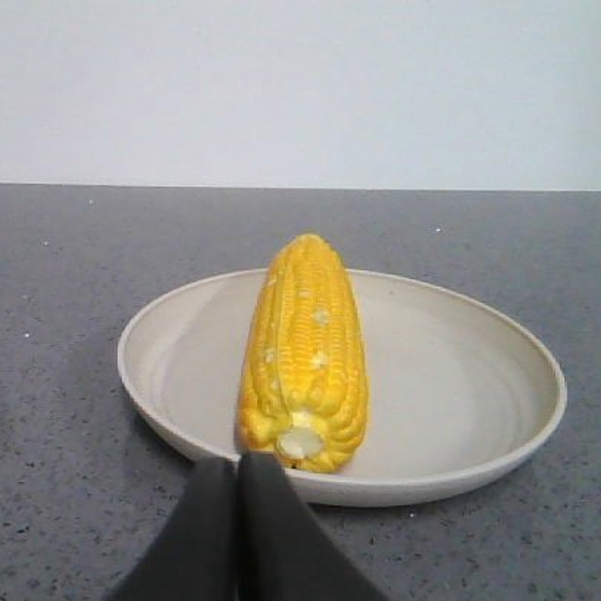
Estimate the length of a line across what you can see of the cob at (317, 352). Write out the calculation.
Real size ≈ 5.0 cm
Endpoints: (246, 343), (363, 359)
Size in the image = sqrt((363 - 246)^2 + (359 - 343)^2) = 118 px
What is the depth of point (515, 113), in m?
0.64
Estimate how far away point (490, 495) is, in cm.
27.7
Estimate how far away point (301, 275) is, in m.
0.34
